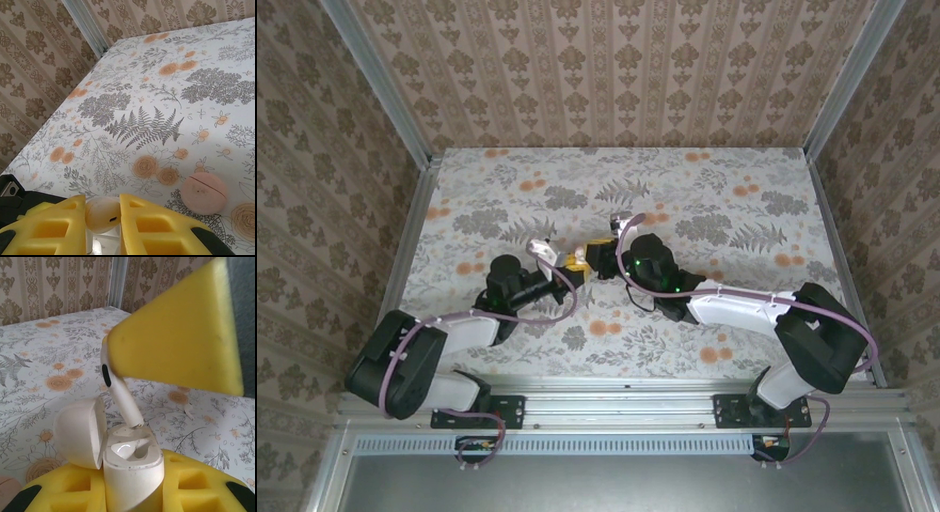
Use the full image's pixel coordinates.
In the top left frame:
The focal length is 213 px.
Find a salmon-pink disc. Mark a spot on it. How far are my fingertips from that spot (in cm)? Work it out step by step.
Where the fingertips would meet: at (102, 205), depth ≈ 9.3 cm
Salmon-pink disc: at (204, 192), depth ≈ 23.7 cm
Ahead = object depth − fingertip depth = 23.7 − 9.3 = 14.4 cm
Right of the fingertips ≈ 11.7 cm
Down from the fingertips ≈ 4.1 cm
Distance = √(ahead² + right² + down²) = √(14.4² + 11.7² + 4.1²) = 19.0 cm
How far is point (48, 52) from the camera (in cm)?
65.8
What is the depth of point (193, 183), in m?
0.251
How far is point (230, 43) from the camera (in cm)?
40.9
